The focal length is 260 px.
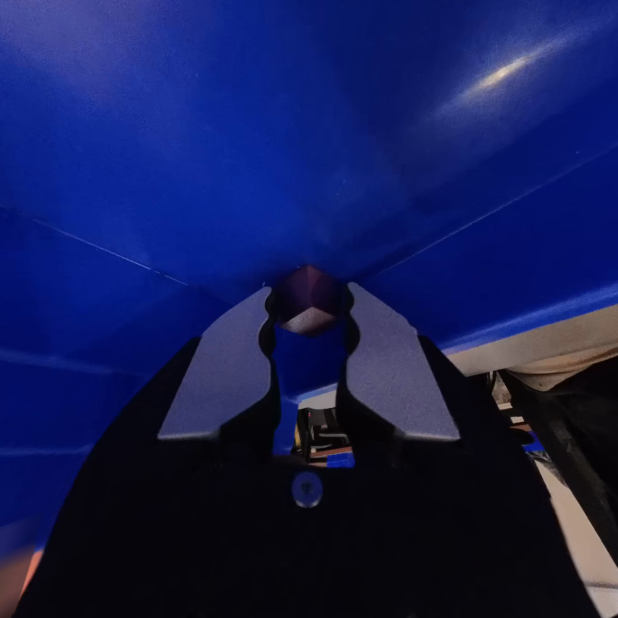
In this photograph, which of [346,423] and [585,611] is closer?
[585,611]

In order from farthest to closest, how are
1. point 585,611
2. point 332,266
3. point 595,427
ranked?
point 595,427
point 332,266
point 585,611

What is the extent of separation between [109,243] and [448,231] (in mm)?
147

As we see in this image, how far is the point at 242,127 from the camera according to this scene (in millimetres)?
76

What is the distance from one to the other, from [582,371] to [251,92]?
525 mm

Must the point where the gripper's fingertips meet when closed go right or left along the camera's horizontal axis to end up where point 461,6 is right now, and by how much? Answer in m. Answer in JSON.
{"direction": "right", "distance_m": 0.035}

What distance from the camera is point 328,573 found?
4.0 cm

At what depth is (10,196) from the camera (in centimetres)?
8.6

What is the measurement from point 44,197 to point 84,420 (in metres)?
0.077

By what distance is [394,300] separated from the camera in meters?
0.127

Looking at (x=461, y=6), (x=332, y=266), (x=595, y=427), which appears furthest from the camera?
(x=595, y=427)

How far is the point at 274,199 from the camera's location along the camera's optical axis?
3.79 inches

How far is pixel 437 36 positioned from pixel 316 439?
2.041 m

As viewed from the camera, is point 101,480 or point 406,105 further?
point 406,105

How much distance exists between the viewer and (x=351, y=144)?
0.082m

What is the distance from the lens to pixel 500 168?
0.309 feet

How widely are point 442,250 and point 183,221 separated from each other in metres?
0.113

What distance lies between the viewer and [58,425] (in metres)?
0.083

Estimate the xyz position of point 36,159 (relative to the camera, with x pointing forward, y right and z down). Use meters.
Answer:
(0.077, -0.081, -0.045)

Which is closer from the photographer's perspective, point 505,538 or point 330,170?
point 505,538

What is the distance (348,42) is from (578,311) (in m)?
0.111

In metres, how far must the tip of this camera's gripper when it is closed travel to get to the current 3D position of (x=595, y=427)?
0.508

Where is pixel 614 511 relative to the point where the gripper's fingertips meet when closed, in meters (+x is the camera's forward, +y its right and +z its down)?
(0.238, 0.448, 0.308)

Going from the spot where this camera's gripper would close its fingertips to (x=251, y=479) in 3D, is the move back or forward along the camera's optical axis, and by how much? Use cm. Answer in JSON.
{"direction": "back", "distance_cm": 9.2}

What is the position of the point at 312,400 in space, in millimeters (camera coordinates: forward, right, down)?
(396, 6, 140)

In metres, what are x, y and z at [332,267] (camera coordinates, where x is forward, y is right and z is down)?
(0.132, 0.012, -0.021)

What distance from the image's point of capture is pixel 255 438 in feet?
0.237
